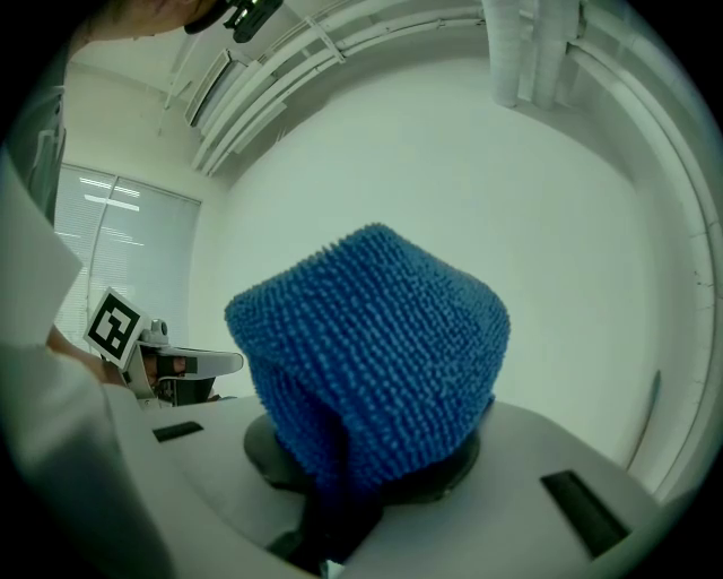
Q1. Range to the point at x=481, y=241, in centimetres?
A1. 46.6 centimetres or so.

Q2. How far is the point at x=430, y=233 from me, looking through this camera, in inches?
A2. 21.5 inches or so.

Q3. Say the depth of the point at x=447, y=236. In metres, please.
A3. Somewhere near 0.518 metres.

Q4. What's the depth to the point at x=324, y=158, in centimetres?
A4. That's 82.7 centimetres.

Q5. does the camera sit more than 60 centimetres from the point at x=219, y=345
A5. Yep

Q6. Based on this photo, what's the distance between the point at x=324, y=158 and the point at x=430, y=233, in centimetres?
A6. roughly 76.6 centimetres

